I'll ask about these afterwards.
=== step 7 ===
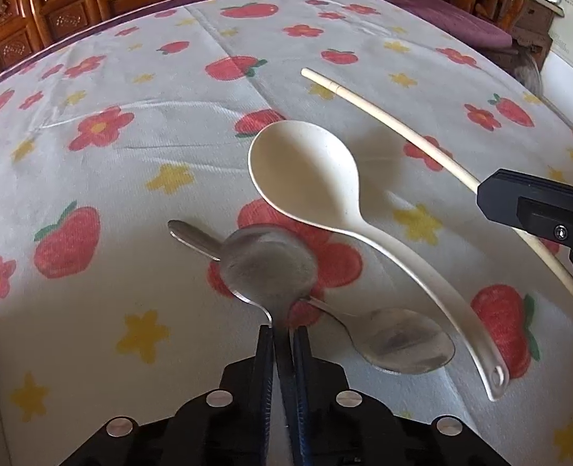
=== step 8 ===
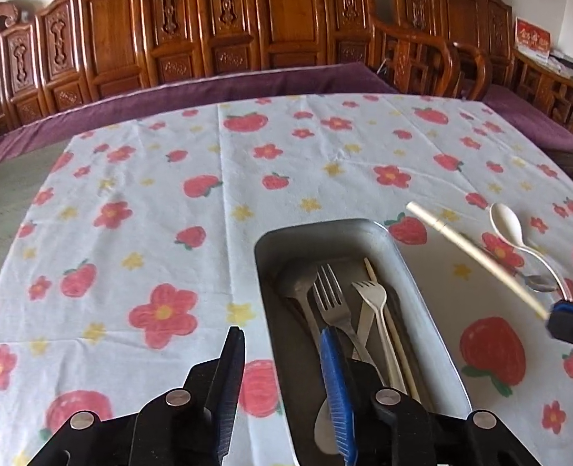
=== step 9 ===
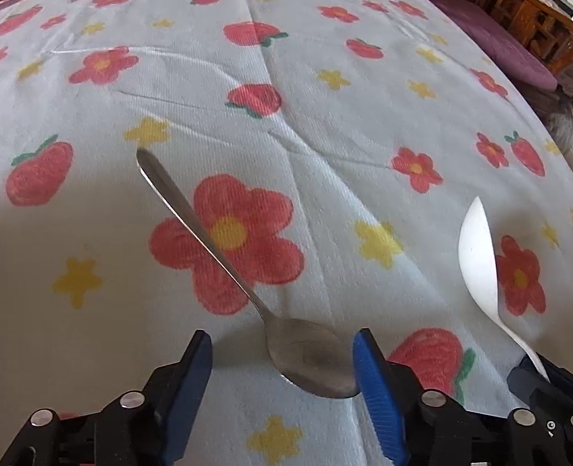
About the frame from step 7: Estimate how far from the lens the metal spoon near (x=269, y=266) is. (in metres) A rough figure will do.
approximately 0.14 m

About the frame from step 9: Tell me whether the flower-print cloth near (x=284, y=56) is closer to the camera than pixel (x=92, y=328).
no

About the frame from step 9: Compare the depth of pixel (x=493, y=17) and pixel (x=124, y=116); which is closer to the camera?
pixel (x=124, y=116)

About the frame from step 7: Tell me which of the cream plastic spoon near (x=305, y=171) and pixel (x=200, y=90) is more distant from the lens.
pixel (x=200, y=90)

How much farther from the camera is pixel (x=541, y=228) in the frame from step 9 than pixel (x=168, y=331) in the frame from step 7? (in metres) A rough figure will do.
0.06 m

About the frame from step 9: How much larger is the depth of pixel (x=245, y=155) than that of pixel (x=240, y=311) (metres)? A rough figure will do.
approximately 0.04 m

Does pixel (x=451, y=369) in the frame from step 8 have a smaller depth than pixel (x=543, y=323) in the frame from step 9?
no

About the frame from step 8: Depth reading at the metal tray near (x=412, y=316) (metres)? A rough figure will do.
approximately 0.24 m

